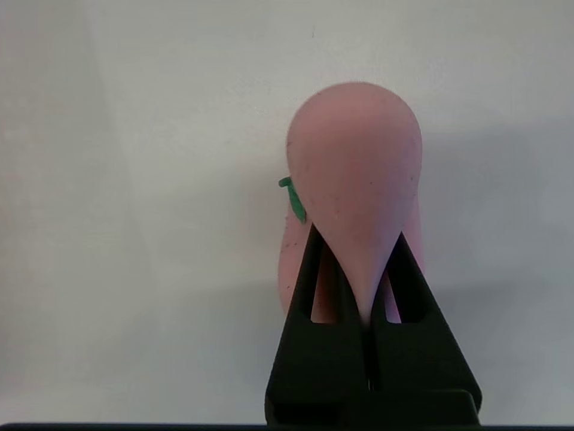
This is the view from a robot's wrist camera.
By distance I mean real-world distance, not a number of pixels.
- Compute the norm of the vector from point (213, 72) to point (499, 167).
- 11.7 cm.
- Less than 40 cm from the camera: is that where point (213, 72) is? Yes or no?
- Yes.
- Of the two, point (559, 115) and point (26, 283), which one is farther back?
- Point (26, 283).
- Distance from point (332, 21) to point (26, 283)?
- 16.2 cm.
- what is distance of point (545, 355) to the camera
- 15.4 cm.
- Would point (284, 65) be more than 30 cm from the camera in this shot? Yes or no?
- No.
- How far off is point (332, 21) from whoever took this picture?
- 14.4 cm.
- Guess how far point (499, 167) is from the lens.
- 14.6 cm.
